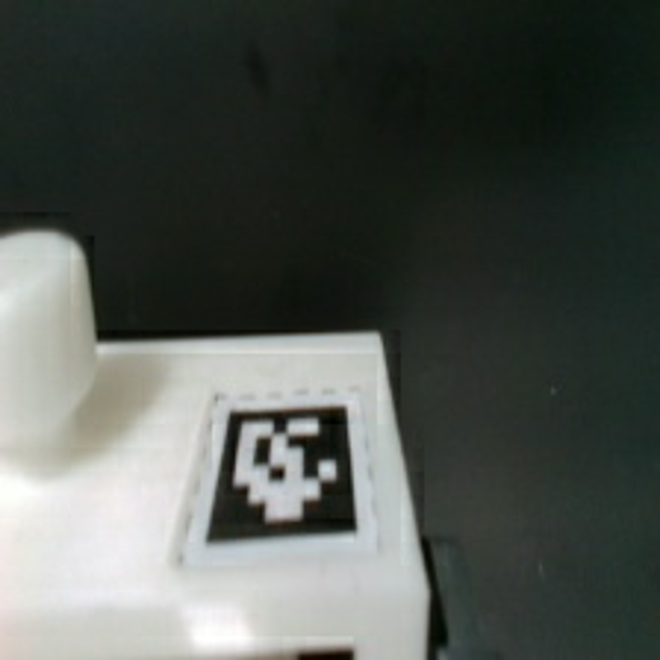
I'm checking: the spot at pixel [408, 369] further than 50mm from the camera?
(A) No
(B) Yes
(B) Yes
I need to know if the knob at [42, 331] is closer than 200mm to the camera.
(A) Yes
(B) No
(A) Yes
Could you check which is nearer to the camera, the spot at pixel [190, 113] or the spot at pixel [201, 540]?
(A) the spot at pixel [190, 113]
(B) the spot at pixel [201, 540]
(B) the spot at pixel [201, 540]
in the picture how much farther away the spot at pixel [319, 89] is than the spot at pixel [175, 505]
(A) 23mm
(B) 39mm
(B) 39mm
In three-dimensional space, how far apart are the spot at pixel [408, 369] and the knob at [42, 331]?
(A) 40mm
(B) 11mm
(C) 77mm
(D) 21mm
(C) 77mm
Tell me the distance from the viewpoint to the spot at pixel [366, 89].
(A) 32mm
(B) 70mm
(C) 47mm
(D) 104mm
(D) 104mm
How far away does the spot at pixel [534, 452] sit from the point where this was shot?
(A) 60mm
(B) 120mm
(B) 120mm
